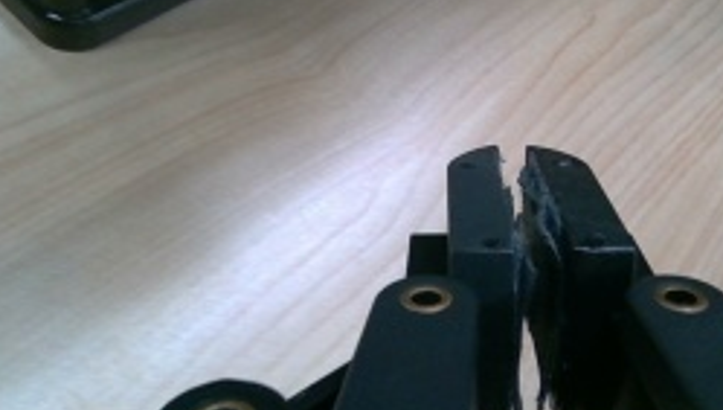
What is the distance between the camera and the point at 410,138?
234 mm

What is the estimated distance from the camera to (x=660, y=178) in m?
0.257

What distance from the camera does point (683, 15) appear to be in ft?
1.032

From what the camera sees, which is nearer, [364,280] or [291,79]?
[364,280]

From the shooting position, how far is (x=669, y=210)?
0.821 ft

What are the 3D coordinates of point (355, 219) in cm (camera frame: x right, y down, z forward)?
(-0.1, 0.5, 21.3)

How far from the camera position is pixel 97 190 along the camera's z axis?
0.197 meters

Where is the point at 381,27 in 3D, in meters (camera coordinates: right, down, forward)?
(0.009, -0.072, 0.255)

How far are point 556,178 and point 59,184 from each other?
0.154 metres

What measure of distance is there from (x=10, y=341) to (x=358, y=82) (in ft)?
0.448

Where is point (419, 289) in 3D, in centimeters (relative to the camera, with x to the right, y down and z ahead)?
(0.7, 1.0, 7.7)

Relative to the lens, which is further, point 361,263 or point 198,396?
point 361,263

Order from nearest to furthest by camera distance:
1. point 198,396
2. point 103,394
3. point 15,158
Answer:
point 198,396 < point 103,394 < point 15,158

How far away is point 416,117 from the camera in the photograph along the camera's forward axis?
0.239 m

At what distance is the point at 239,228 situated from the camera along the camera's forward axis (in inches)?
7.96

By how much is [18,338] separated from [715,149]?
10.97 inches

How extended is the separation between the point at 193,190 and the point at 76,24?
0.064 metres

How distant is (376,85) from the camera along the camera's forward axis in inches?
9.47

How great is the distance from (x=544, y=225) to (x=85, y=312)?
13.8 cm

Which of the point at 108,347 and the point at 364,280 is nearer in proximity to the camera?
the point at 108,347

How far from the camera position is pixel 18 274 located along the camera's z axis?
18.2 centimetres

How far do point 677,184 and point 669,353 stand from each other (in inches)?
8.87

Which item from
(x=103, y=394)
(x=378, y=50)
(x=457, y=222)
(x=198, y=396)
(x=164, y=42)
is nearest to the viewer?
(x=198, y=396)
